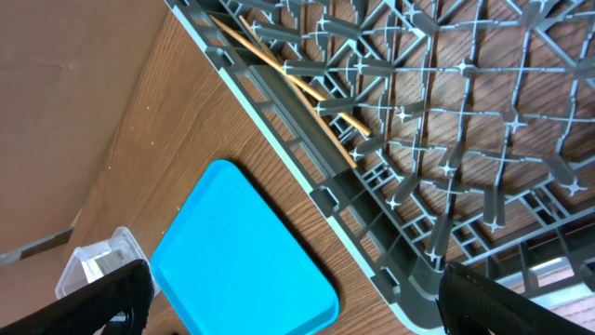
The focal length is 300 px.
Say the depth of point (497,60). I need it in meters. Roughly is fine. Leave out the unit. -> 0.27
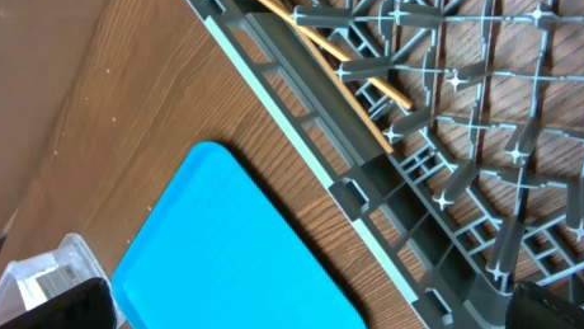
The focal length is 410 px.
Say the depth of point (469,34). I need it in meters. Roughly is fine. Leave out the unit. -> 0.30
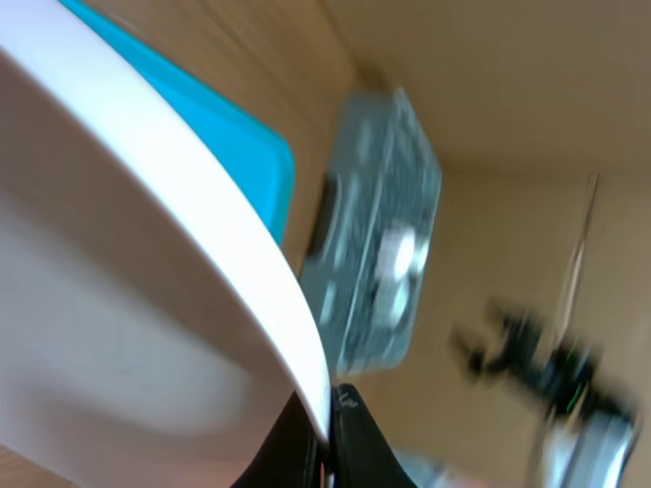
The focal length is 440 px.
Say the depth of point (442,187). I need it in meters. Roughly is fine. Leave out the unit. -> 1.21
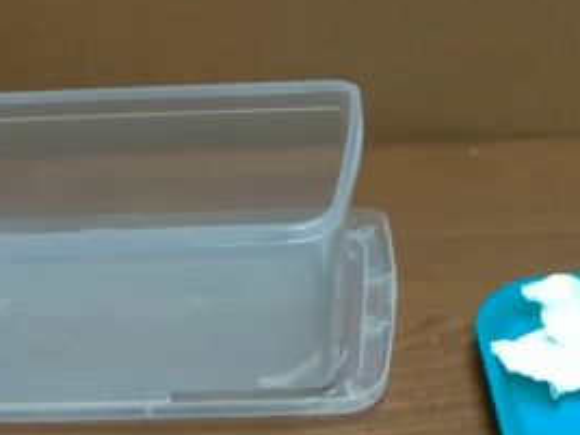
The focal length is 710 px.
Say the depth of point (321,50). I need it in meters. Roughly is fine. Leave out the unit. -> 0.60
